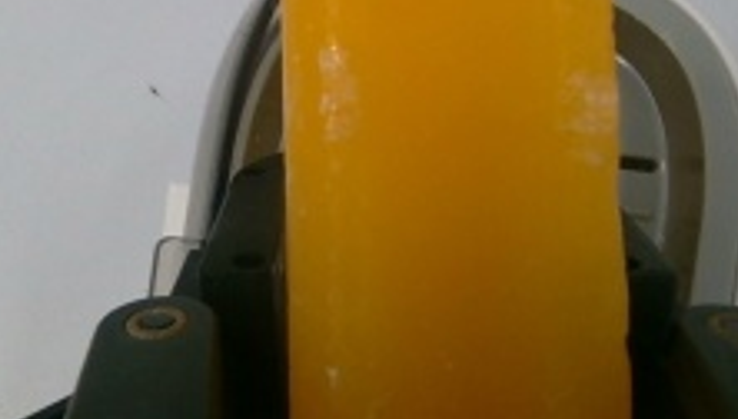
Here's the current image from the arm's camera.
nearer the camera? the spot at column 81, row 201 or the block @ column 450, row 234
The block @ column 450, row 234 is closer.
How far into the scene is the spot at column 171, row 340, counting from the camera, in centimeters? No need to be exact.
Around 7 cm.
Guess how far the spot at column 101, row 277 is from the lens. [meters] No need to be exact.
Approximately 0.17 m.
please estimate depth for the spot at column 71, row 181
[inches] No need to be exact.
Close to 7 in.
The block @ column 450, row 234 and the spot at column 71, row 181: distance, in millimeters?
It's about 124 mm.
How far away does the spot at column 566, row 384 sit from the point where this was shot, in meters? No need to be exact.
0.07 m, roughly.
